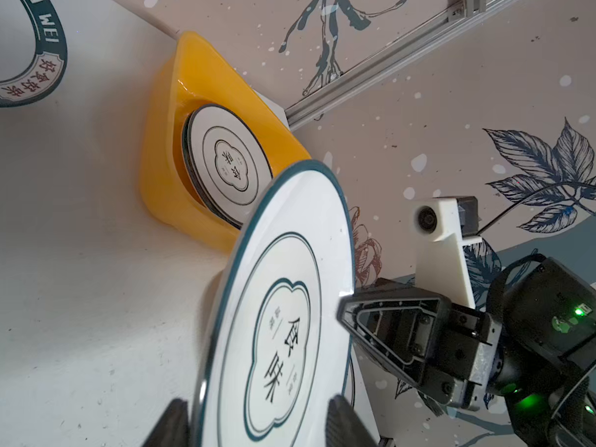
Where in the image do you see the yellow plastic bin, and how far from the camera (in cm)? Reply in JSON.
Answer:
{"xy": [159, 137], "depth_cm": 31.3}

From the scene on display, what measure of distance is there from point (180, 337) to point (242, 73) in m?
0.510

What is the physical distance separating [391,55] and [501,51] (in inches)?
7.66

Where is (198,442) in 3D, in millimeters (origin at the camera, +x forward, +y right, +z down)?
(89, -28, 57)

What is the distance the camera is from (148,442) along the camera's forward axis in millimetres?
72

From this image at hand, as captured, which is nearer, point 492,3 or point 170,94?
point 170,94

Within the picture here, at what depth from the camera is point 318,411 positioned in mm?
207

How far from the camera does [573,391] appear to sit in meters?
0.293

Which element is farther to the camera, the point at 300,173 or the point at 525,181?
the point at 525,181

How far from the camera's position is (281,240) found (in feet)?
0.489

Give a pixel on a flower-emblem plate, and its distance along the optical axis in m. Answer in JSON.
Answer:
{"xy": [225, 163], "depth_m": 0.470}

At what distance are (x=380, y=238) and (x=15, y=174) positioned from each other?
26.06 inches

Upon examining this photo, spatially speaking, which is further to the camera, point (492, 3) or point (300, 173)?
point (492, 3)

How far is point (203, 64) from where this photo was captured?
438 millimetres

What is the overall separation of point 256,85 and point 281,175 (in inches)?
25.15

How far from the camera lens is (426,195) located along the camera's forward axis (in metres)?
0.719

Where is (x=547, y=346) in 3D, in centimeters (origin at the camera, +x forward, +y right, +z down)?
(29.2, 19.5, 9.1)

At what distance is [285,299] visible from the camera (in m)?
0.161

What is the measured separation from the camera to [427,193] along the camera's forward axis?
2.359 feet
